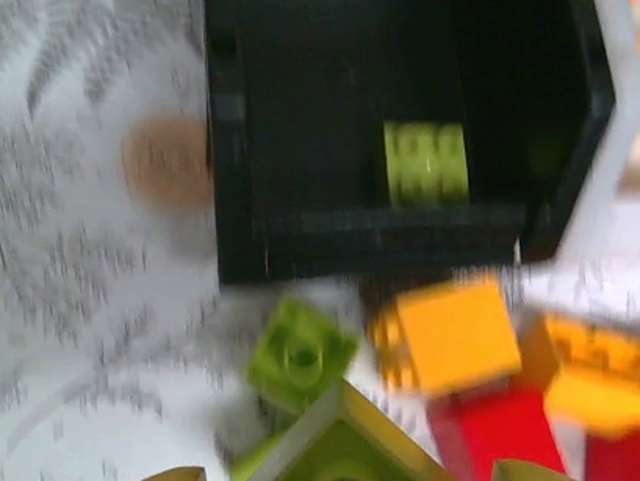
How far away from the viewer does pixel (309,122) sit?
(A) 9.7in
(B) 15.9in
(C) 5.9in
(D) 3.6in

A

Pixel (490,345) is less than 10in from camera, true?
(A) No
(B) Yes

B

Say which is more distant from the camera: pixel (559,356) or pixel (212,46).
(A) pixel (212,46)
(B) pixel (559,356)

B

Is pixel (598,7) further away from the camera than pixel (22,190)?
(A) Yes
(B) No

B

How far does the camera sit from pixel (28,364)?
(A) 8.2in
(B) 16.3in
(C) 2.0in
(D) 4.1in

A

